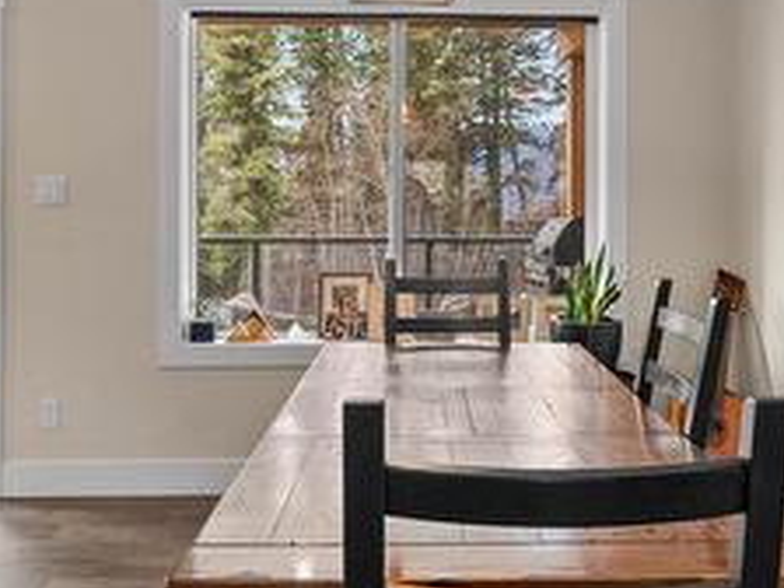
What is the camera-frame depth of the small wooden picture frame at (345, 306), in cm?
444.9
